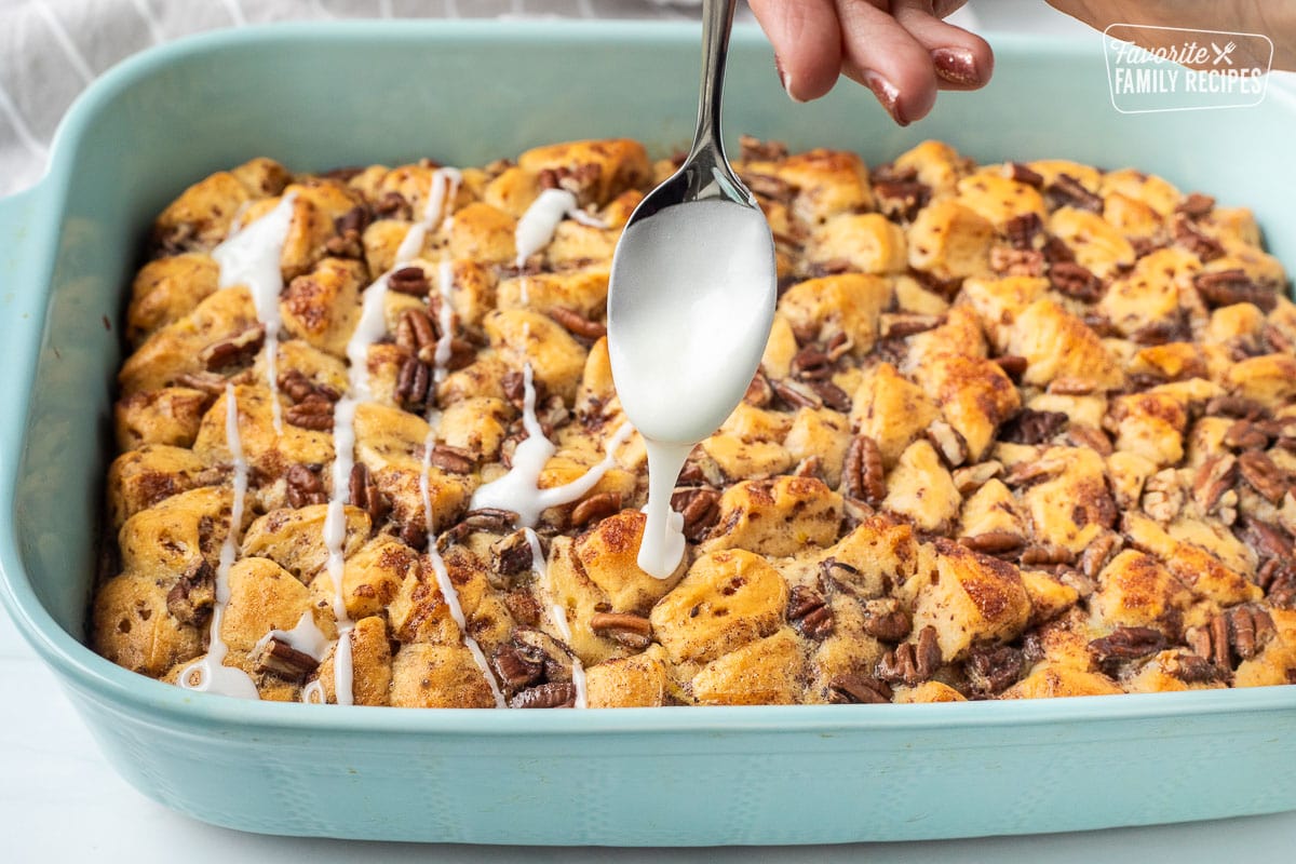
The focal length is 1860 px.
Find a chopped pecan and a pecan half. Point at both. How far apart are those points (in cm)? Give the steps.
Chopped pecan: at (1233, 289), depth ≈ 56.2 cm
Pecan half: at (1126, 644), depth ≈ 46.8 cm
Difference in the image plane ≈ 11.2 cm
Depth difference = 56.2 − 46.8 = 9.4 cm
Straight-line distance = √(difference in the image plane² + depth difference²) = √(11.2² + 9.4²) = 14.6 cm
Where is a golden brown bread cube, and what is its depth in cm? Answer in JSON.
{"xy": [719, 606], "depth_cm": 46.1}
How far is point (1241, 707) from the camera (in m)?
0.422
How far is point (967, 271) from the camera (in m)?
0.570
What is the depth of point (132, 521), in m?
0.474
